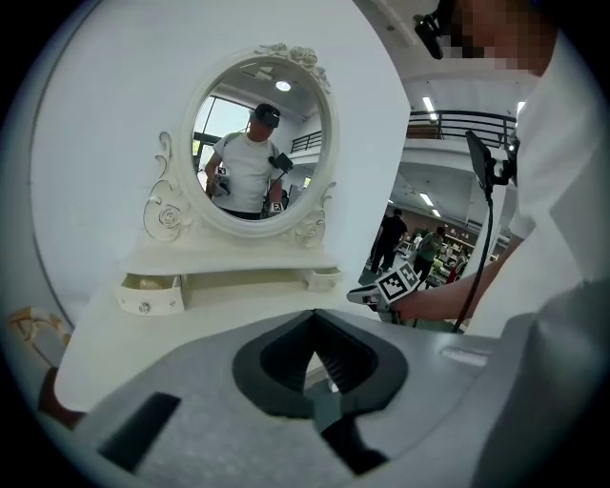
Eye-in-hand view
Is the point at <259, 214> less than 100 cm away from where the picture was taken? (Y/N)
Y
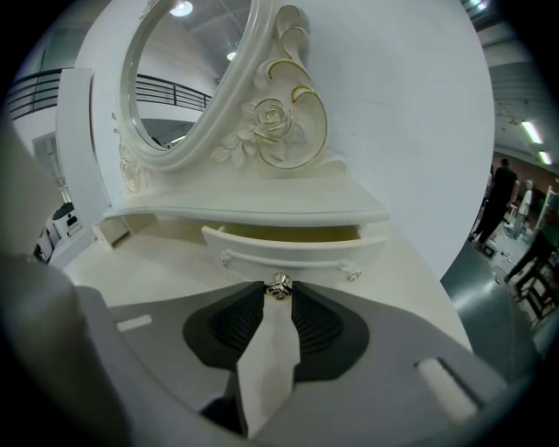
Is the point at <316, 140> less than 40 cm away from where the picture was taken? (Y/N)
Y
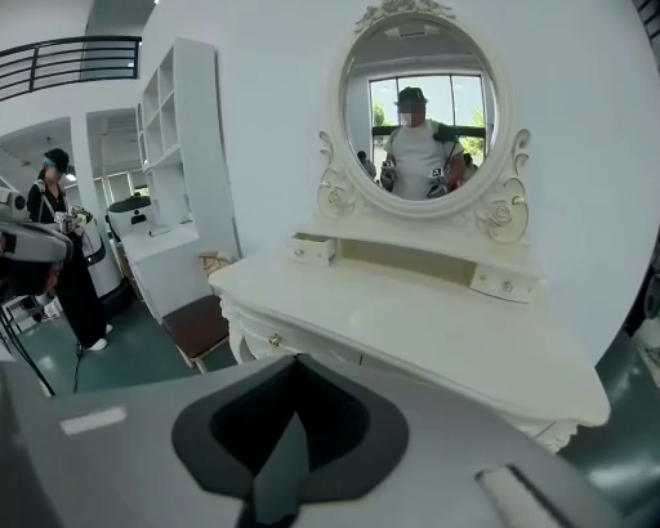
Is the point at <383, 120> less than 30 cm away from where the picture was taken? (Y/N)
N
